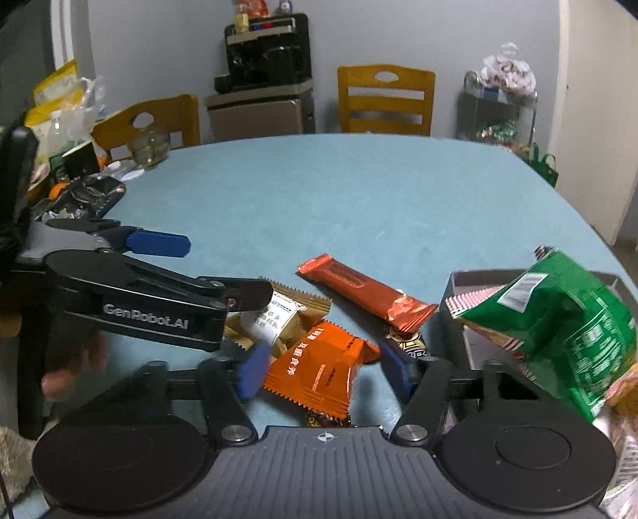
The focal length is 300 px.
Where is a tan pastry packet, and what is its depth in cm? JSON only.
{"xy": [293, 310], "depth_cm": 18.9}
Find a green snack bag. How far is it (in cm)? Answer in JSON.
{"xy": [577, 330], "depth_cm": 10.6}
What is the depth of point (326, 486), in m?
0.039
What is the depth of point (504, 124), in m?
1.113
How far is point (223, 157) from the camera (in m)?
0.538
